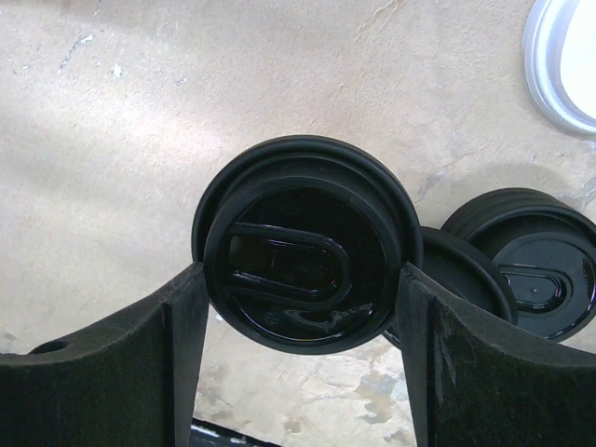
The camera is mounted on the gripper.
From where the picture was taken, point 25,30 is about 8.9 in away.
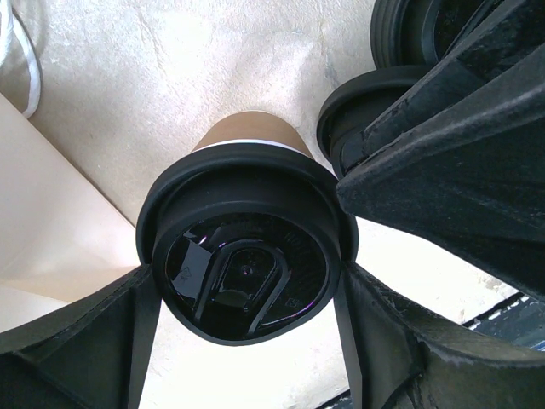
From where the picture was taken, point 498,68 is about 3.5 in away.
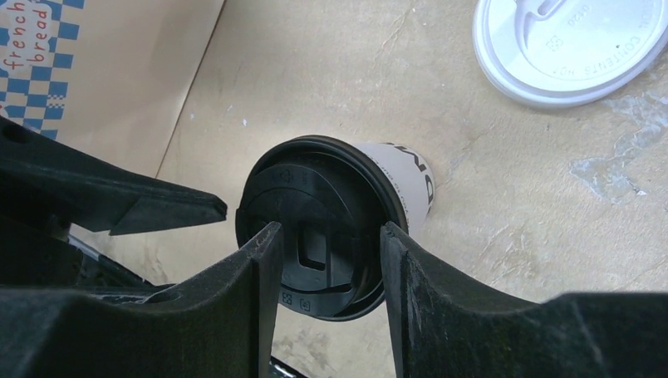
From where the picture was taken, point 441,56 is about 9.1 in away.
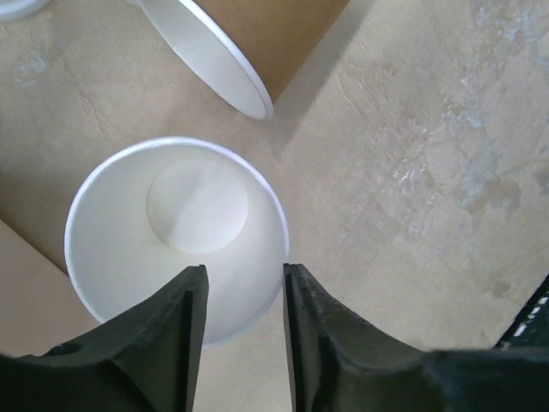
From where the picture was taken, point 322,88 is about 9.4 in away.
